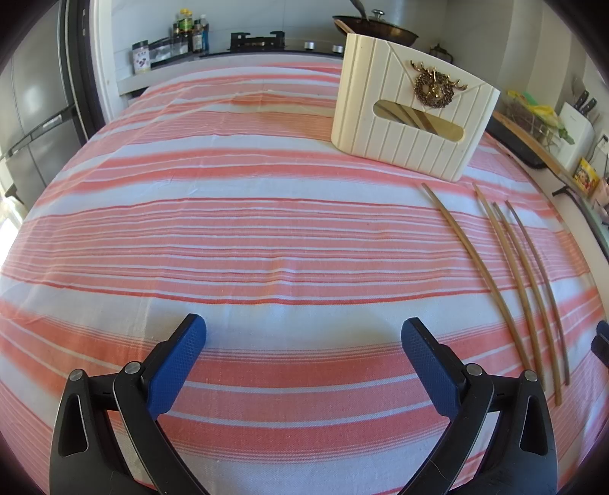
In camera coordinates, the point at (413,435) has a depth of 3 inches.
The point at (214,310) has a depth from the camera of 4 inches.
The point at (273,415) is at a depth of 3 inches.
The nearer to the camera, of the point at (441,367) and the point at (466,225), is the point at (441,367).
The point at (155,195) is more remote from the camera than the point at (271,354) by 2 inches.
